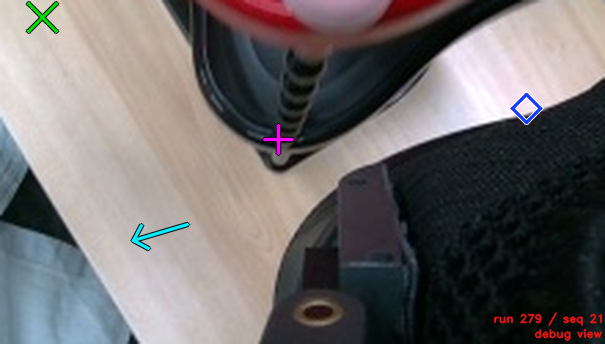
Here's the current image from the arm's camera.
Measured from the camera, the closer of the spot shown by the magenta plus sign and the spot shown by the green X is the spot shown by the magenta plus sign.
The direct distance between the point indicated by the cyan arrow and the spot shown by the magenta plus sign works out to 17 centimetres.
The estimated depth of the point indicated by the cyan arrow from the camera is 47 centimetres.
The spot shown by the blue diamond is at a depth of 50 centimetres.
